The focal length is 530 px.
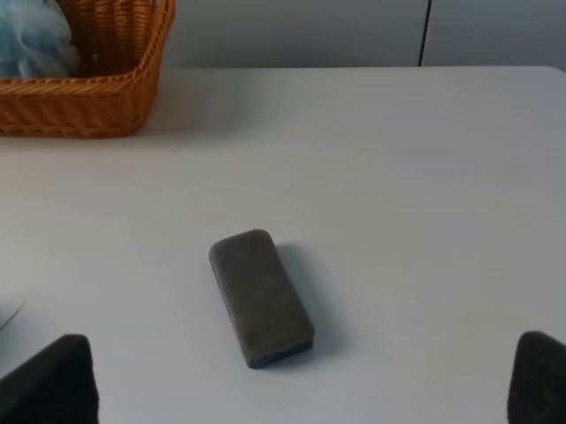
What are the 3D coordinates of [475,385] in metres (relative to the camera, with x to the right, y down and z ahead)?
(0.133, 0.116, 0.367)

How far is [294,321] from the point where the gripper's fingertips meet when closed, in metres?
0.26

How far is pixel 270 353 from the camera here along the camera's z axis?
1.188 ft

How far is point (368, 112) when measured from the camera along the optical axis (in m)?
0.58

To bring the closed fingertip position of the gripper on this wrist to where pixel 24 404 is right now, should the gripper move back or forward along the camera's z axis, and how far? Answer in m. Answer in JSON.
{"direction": "back", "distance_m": 0.032}

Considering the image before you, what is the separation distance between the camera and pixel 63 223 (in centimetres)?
48.6

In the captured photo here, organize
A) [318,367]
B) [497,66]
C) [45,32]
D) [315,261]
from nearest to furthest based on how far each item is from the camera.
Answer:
1. [318,367]
2. [315,261]
3. [45,32]
4. [497,66]

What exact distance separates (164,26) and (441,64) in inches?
14.09

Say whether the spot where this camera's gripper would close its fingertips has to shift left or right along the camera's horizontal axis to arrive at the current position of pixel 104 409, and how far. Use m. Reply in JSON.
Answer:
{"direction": "left", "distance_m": 0.124}

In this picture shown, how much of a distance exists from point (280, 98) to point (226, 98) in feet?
0.20

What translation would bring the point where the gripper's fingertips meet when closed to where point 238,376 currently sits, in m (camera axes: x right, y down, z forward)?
(-0.035, 0.083, 0.257)

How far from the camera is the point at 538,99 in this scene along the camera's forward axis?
0.58m

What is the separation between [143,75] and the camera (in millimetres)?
490

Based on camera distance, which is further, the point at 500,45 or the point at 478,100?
the point at 500,45

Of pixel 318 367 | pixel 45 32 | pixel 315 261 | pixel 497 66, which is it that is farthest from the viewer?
pixel 497 66

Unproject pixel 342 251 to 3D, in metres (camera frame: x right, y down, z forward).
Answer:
(0.052, 0.030, 0.452)

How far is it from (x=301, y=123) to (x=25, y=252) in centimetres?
29.6

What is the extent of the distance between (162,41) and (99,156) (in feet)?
0.43

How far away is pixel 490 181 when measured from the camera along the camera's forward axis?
50.2 centimetres

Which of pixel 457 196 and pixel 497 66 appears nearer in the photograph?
pixel 457 196

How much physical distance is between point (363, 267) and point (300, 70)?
0.30 metres

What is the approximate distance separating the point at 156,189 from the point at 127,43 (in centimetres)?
22.4

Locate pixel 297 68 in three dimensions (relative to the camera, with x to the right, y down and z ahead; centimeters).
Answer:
(2.2, -19.4, 70.5)

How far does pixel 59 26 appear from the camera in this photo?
0.56m

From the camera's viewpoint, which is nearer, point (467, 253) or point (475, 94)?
point (467, 253)

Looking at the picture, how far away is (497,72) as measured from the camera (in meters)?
0.62

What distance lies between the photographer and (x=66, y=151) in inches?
21.78
